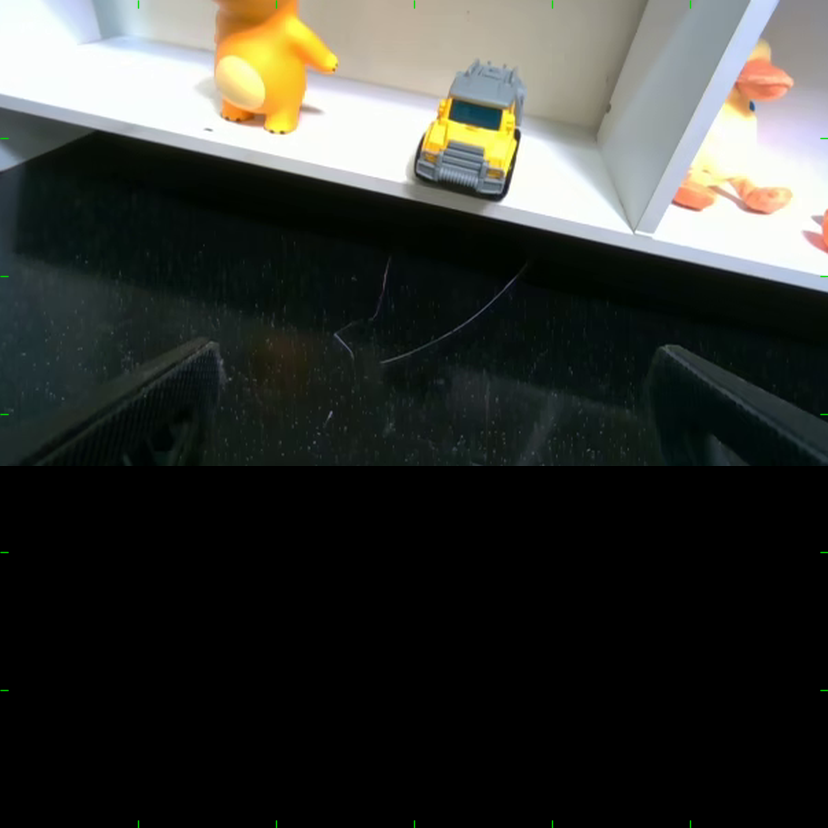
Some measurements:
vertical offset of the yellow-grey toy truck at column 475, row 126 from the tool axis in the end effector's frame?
up by 1.3 cm
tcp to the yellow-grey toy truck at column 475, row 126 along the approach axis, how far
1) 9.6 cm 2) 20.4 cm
2) 20.4 cm
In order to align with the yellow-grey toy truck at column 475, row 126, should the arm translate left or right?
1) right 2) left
1) right
